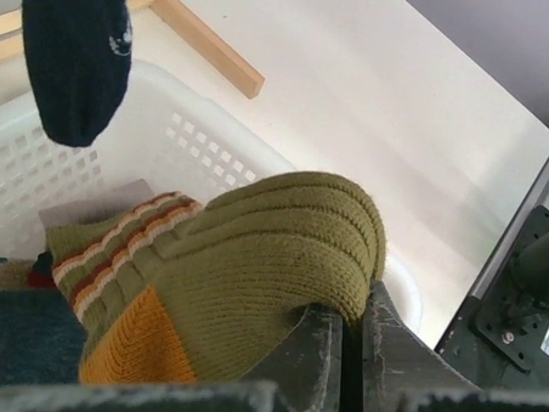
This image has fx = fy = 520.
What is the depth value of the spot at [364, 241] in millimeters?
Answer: 123 millimetres.
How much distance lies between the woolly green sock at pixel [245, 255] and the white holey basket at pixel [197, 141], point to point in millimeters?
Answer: 243 millimetres.
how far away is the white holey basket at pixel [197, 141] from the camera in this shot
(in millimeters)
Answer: 366 millimetres.
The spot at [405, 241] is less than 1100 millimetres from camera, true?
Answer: Yes.
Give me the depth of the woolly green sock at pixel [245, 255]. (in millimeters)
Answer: 134 millimetres.
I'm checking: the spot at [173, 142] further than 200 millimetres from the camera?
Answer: Yes.
